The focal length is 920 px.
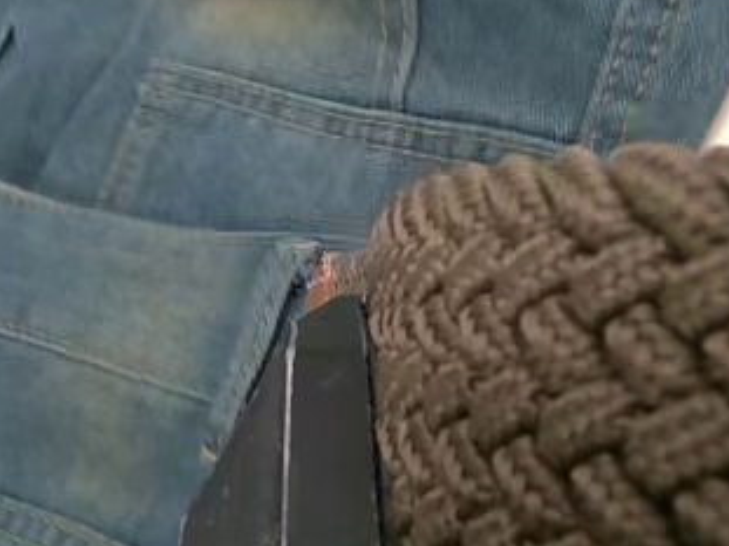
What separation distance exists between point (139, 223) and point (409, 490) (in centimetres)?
20.9

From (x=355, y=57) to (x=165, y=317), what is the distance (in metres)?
0.087

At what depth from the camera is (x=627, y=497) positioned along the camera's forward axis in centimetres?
5.9

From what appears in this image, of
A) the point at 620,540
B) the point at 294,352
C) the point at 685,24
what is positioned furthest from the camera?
the point at 685,24

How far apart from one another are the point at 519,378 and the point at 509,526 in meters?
0.010

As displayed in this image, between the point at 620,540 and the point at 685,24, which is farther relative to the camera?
the point at 685,24

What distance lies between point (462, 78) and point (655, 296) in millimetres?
183

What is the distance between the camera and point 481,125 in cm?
23.1

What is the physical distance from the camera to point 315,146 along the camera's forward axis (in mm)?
242

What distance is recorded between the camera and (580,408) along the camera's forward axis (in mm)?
61

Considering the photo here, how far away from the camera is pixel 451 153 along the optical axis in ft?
0.770

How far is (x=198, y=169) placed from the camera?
0.843ft

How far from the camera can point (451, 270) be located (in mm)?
71

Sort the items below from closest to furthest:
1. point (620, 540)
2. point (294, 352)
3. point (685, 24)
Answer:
point (620, 540), point (294, 352), point (685, 24)

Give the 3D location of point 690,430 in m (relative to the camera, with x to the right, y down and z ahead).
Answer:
(0.021, 0.010, 0.059)

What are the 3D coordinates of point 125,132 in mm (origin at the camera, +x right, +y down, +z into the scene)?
(-71, -41, 273)

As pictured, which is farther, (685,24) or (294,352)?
(685,24)

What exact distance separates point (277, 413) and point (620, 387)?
2.8 cm

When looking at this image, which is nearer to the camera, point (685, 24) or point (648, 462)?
point (648, 462)

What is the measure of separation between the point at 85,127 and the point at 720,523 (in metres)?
0.257

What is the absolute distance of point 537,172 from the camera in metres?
0.072

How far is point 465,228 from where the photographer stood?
2.87 inches

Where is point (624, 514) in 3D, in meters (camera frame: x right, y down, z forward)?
(0.017, 0.016, 0.059)
